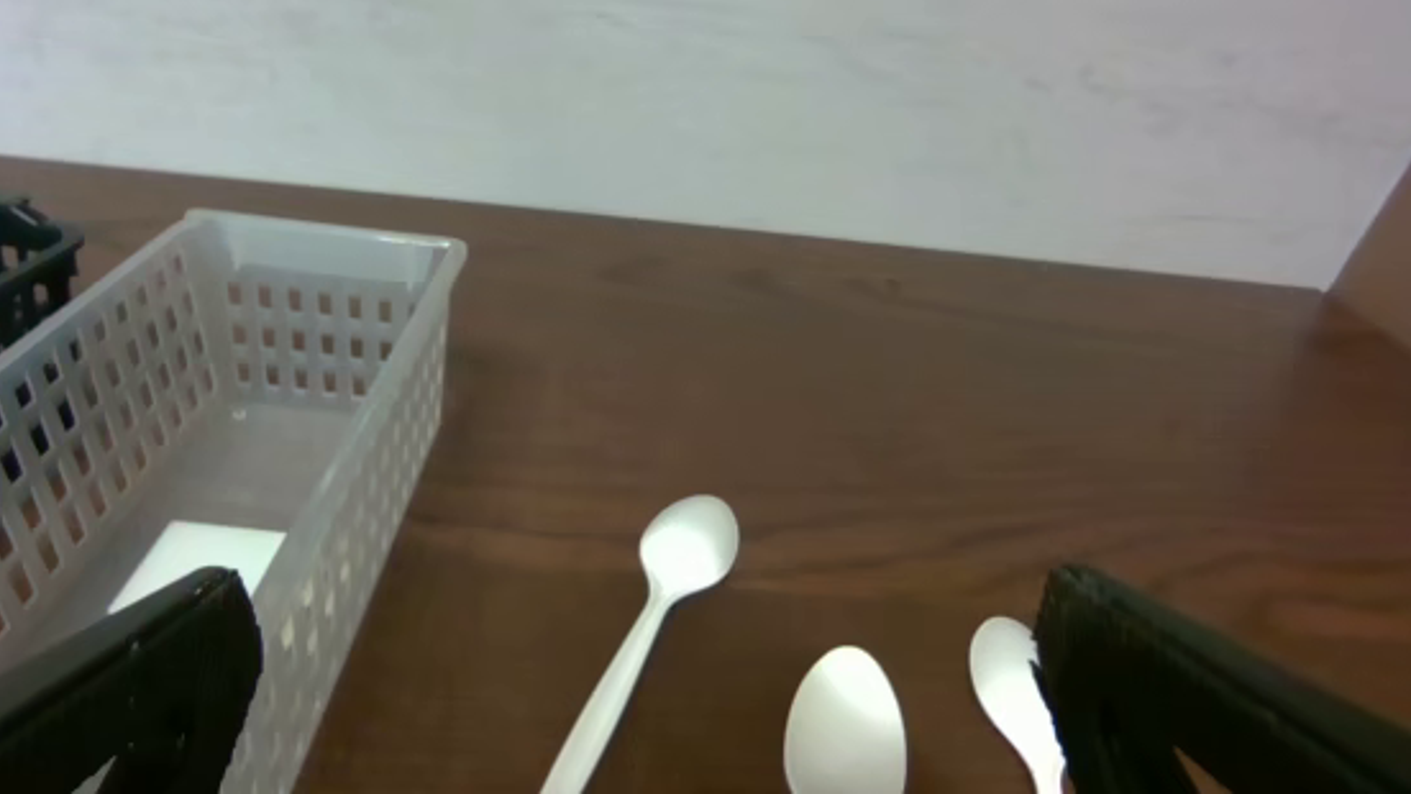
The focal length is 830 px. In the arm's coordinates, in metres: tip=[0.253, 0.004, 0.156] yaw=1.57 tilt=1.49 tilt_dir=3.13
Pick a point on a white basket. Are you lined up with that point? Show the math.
White basket: pixel (129, 421)
Where the gripper would land if lowered vertically: below the picture
Error right in the picture: about -0.196 m
Error up in the picture: about 0.212 m
Picture right, in the arm's axes = (cos(yaw), sin(yaw)) = (cos(1.57), sin(1.57)) = (0.001, 1.000)
Picture up, in the arm's axes = (-sin(yaw), cos(yaw)) = (-1.000, 0.001)
Move = error right * picture right + error up * picture up = -0.196 * (0.001, 1.000) + 0.212 * (-1.000, 0.001) = (-0.212, -0.196) m
Target = tip + move = (0.253, 0.004) + (-0.212, -0.196) = (0.041, -0.192) m
Distance to move = sqrt((-0.212)^2 + (-0.196)^2) = 0.289 m
Lined up (within 0.02 m)? 0.289 >= 0.02, so no
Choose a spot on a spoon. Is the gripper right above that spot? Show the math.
Spoon: pixel (664, 603)
Where the gripper would land if lowered vertically: below the picture
Error right in the picture: about 0.025 m
Error up in the picture: about 0.156 m
Picture right, in the arm's axes = (cos(yaw), sin(yaw)) = (cos(1.57), sin(1.57)) = (0.001, 1.000)
Picture up, in the arm's axes = (-sin(yaw), cos(yaw)) = (-1.000, 0.001)
Move = error right * picture right + error up * picture up = 0.025 * (0.001, 1.000) + 0.156 * (-1.000, 0.001) = (-0.156, 0.025) m
Target = tip + move = (0.253, 0.004) + (-0.156, 0.025) = (0.097, 0.029) m
Distance to move = sqrt((-0.156)^2 + 0.025^2) = 0.158 m
Lined up (within 0.02 m)? 0.158 >= 0.02, so no
